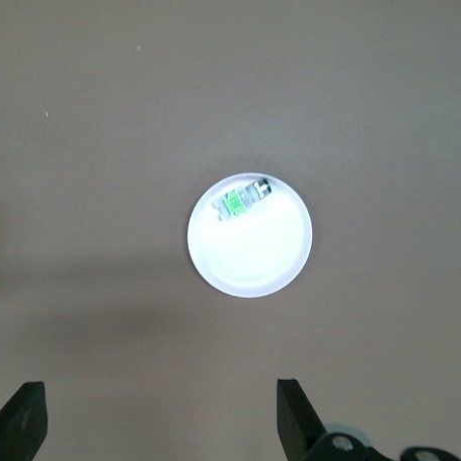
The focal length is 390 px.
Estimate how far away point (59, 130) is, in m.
0.584
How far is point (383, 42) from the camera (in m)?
0.558
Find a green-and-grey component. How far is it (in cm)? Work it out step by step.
Pixel: (236, 202)
Endpoints: (219, 211), (270, 185)
Size in pixels = √((270 - 219)² + (211 - 185)²) = 57 px
True size ≈ 8.1 cm
Depth = focal length × true size / size in pixels = 390 × 8.1 / 57 = 55.4 cm
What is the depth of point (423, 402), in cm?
62.4
